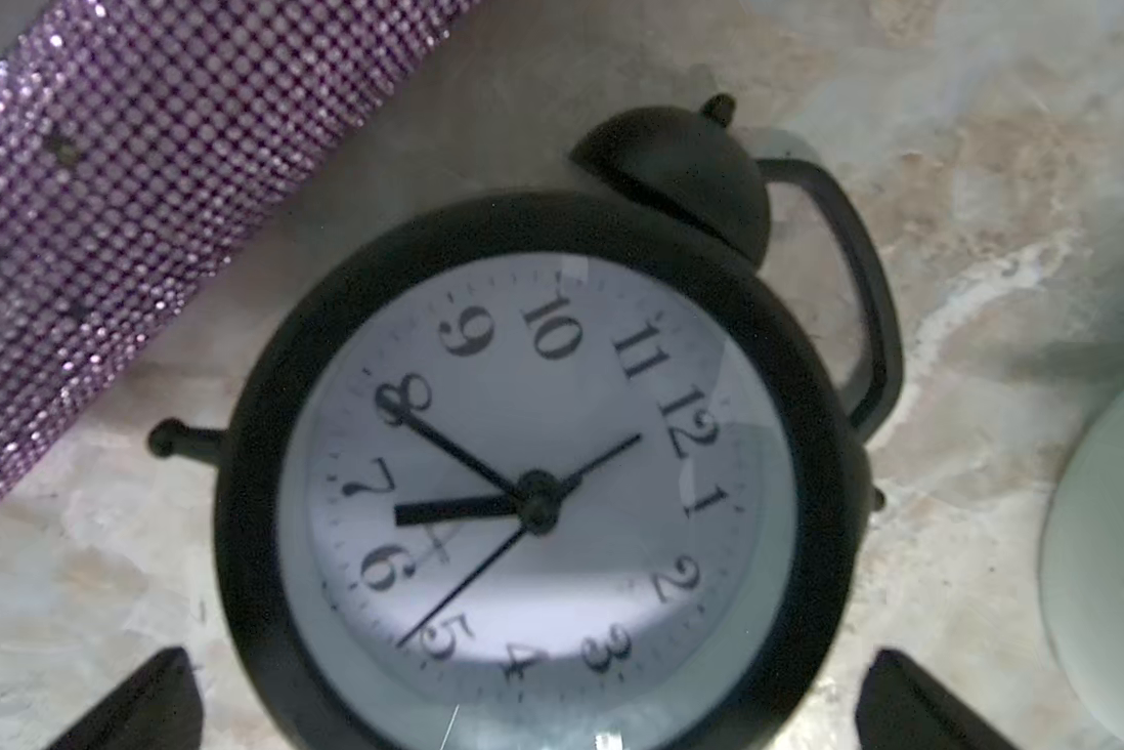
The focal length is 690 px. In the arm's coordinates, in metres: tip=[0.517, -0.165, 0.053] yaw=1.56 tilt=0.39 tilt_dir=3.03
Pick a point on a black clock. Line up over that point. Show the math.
Black clock: at (537, 493)
Spot straight below the gripper: (528, 652)
Offset right in the picture ≈ 0.002 m
Offset up in the picture ≈ 0.022 m
Picture right, in the arm's axes = (cos(yaw), sin(yaw)) = (cos(1.56), sin(1.56)) = (0.011, 1.000)
Picture up, in the arm's axes = (-sin(yaw), cos(yaw)) = (-1.000, 0.011)
Move = offset right × picture right + offset up × picture up = 0.002 × (0.011, 1.000) + 0.022 × (-1.000, 0.011) = (-0.022, 0.002) m
Target = tip + move = (0.517, -0.165) + (-0.022, 0.002) = (0.495, -0.163) m
Length of the move = √((-0.022)² + 0.002²) = 0.022 m
Lined up before the move (within 0.02 m)? 0.022 ≥ 0.02, so no
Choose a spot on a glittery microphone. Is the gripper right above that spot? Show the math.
Glittery microphone: at (217, 80)
Spot straight below the gripper: (528, 652)
Offset right in the picture ≈ -0.042 m
Offset up in the picture ≈ 0.077 m
Picture right, in the arm's axes = (cos(yaw), sin(yaw)) = (cos(1.56), sin(1.56)) = (0.011, 1.000)
Picture up, in the arm's axes = (-sin(yaw), cos(yaw)) = (-1.000, 0.011)
Move = offset right × picture right + offset up × picture up = -0.042 × (0.011, 1.000) + 0.077 × (-1.000, 0.011) = (-0.077, -0.041) m
Target = tip + move = (0.517, -0.165) + (-0.077, -0.041) = (0.440, -0.206) m
Length of the move = √((-0.077)² + (-0.041)²) = 0.087 m
Lined up (within 0.02 m)? 0.087 ≥ 0.02, so no
